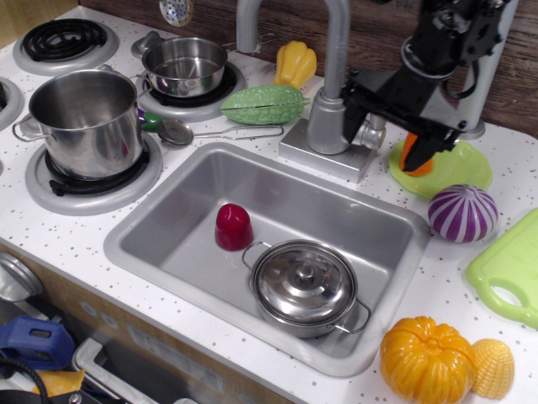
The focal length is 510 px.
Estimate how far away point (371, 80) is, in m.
0.399
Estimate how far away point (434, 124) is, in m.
0.408
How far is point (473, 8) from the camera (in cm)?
29.5
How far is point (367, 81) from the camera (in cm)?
39.8
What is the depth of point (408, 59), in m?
0.351
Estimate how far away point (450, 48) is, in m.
0.333
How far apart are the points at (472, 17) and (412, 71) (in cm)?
5.9
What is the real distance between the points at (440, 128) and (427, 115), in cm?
1.9
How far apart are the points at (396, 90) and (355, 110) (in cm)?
4.2
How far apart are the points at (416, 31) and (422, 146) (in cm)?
9.8
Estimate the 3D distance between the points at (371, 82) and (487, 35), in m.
0.094
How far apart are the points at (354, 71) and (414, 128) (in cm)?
6.7
